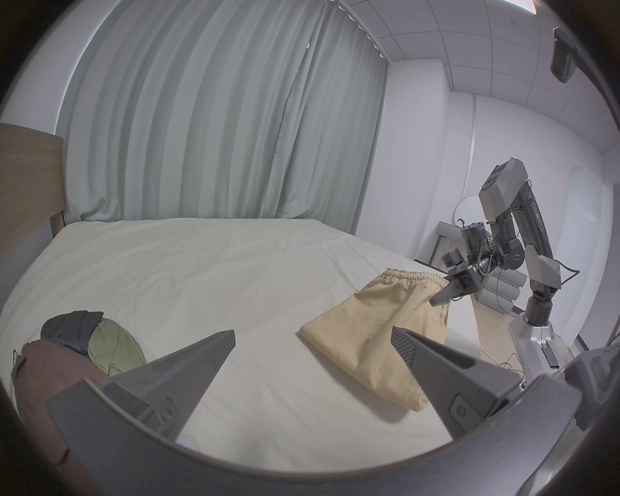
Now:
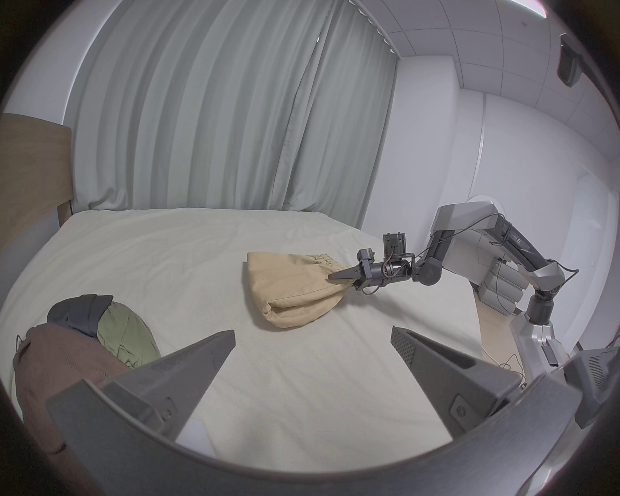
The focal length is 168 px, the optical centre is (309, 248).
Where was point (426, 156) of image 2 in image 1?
[418, 159]
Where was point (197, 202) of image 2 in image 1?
[189, 212]
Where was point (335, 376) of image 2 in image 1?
[329, 391]
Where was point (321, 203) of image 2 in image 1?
[314, 210]
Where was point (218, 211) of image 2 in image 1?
[211, 221]
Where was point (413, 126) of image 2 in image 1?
[404, 130]
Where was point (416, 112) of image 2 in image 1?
[407, 116]
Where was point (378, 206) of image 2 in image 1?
[372, 211]
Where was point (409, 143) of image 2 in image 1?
[400, 147]
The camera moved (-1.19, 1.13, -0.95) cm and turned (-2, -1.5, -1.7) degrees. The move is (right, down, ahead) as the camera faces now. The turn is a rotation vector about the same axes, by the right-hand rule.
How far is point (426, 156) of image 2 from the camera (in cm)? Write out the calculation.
In image 1: (418, 159)
Lens distortion: too large to triangulate
Depth by eye ≈ 156.2 cm
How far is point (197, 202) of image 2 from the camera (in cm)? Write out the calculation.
In image 1: (189, 212)
Lens distortion: too large to triangulate
Depth by eye ≈ 95.7 cm
